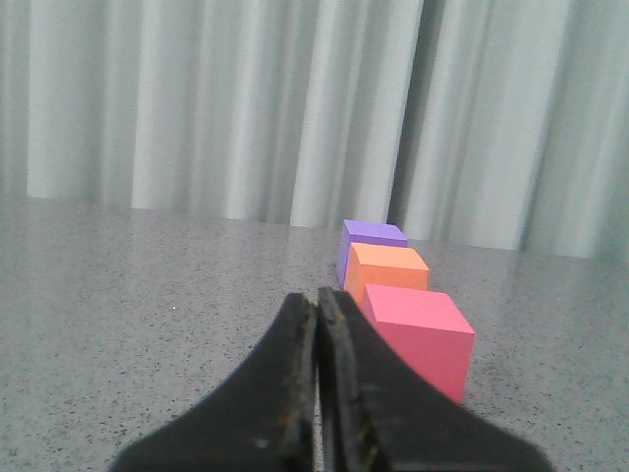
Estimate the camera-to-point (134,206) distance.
706 millimeters
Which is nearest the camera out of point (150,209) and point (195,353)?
Point (195,353)
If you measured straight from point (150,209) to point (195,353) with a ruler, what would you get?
410 millimeters
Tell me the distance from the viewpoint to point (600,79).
718 millimeters
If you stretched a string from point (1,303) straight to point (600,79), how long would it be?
794 millimeters
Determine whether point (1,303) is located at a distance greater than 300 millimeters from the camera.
Yes
